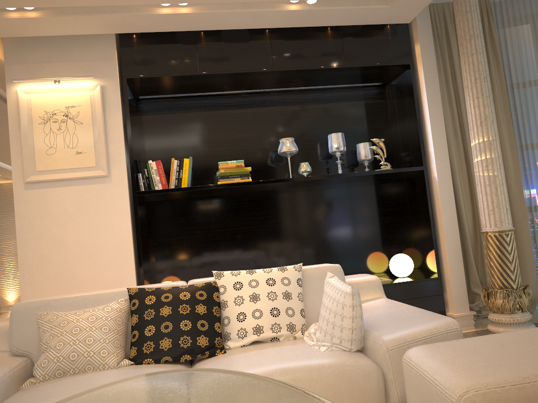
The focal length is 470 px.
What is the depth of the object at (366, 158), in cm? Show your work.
Edges: (363, 142), (367, 171)
True size ≈ 27.2 cm
Size in the image = √((367 − 363)² + (171 − 142)²) = 29 px
Depth = focal length × true size ÷ size in the image = 470 × 27.2 ÷ 29 = 440.8 cm
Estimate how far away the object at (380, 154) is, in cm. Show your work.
Edges: (375, 138), (384, 169)
True size ≈ 28.6 cm
Size in the image = √((384 − 375)² + (169 − 138)²) = 32 px
Depth = focal length × true size ÷ size in the image = 470 × 28.6 ÷ 32 = 420.1 cm
